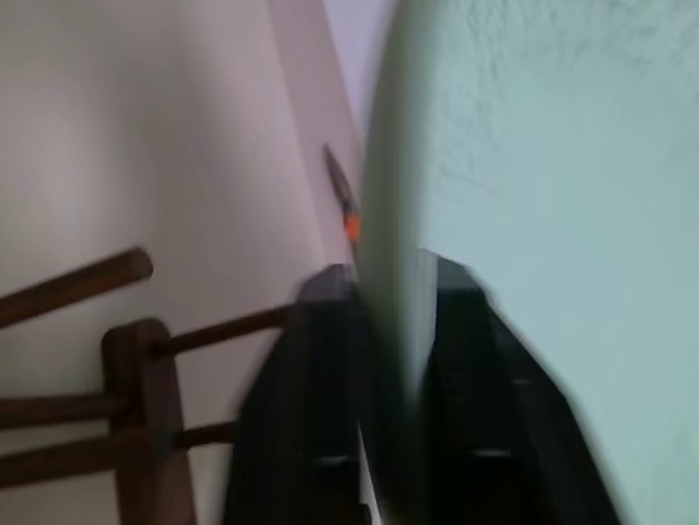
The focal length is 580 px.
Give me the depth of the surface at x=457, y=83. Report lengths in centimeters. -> 11.6 cm
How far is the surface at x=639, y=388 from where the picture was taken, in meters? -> 0.157 m
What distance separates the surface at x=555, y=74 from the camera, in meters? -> 0.137 m
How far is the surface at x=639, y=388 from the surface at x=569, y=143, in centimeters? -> 6.7 cm
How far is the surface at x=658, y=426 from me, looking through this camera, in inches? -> 6.3 in
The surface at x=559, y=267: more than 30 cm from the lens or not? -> no
